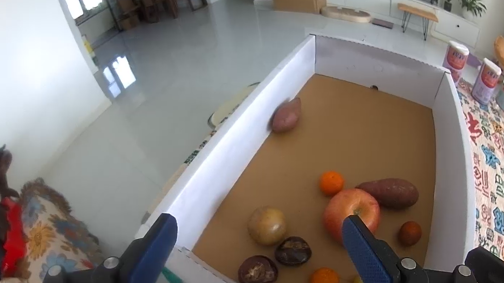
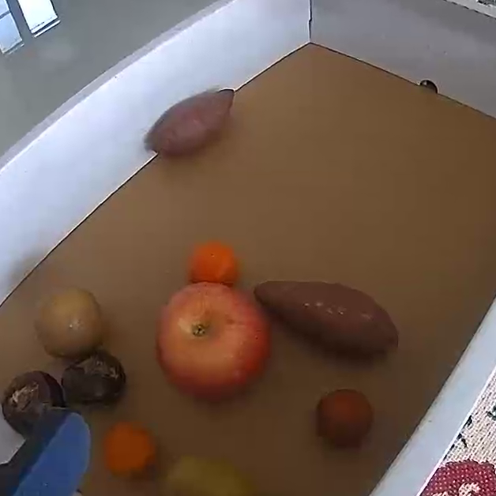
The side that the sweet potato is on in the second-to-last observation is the right.
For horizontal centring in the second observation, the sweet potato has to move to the left.
